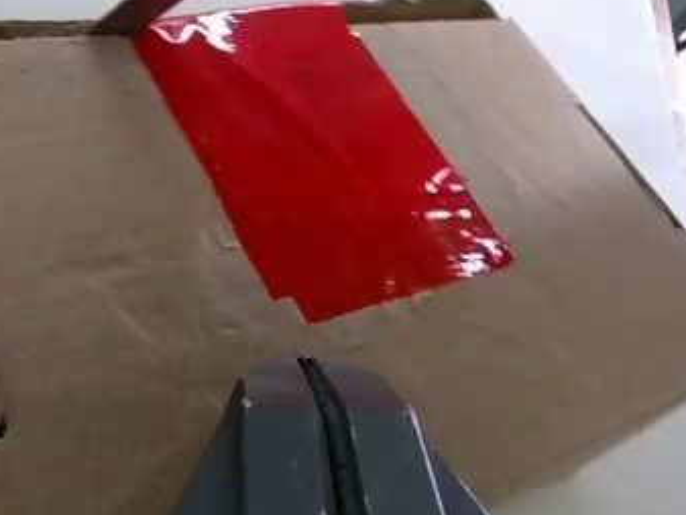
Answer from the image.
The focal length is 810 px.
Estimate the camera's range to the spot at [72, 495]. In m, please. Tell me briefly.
0.082 m, roughly.
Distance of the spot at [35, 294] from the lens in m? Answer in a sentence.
It's roughly 0.095 m from the lens.
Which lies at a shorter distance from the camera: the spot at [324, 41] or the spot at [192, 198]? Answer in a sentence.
That would be the spot at [192, 198].
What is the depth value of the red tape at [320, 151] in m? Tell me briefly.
Looks like 0.128 m.
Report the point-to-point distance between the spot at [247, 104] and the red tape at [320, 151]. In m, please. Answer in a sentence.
I get 0.013 m.
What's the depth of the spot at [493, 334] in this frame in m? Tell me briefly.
0.120 m or so.
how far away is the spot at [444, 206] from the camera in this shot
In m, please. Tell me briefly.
Approximately 0.133 m.
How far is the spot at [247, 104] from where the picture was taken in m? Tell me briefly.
About 0.126 m from the camera.
